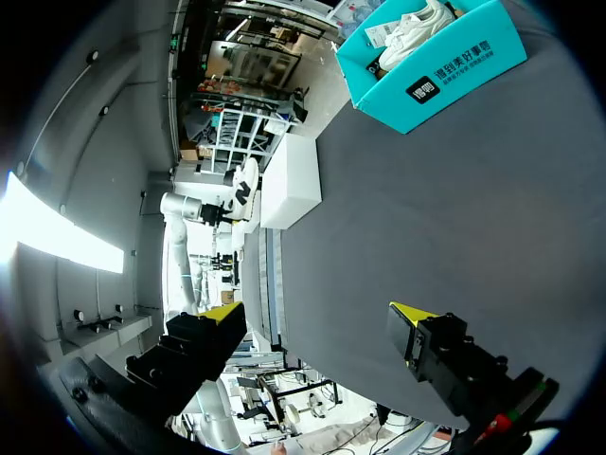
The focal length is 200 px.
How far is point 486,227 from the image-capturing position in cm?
24.3

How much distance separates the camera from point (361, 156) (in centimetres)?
54.6

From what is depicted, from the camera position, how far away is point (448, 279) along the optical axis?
302 millimetres

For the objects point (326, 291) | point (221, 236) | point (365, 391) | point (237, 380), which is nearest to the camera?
point (365, 391)

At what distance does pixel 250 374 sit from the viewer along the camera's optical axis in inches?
75.24

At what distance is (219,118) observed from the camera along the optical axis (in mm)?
2770

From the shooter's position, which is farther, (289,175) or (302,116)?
(302,116)

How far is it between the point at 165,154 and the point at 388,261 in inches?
204.27

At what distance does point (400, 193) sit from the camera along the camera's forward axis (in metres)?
0.420

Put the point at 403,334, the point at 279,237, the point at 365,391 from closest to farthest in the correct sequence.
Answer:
the point at 403,334 < the point at 365,391 < the point at 279,237

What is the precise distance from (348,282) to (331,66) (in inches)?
125.86

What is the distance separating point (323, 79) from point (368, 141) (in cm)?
294.4

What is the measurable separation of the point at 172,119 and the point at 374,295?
481.9 cm

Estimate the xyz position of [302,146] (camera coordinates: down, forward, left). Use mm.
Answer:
(-358, 765, 61)

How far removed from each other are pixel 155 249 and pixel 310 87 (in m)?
4.892

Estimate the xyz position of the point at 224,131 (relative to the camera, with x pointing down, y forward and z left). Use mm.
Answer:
(-1954, 3155, 1772)

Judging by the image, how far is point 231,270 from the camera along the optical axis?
154.76 inches

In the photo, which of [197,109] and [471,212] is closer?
[471,212]

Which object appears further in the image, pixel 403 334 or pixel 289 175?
pixel 289 175

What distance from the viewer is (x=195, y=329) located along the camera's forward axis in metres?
0.062

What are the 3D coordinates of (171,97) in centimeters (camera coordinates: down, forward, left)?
(-262.3, 235.9, 280.4)

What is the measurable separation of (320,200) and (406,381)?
2.109 feet

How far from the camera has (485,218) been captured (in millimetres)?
245
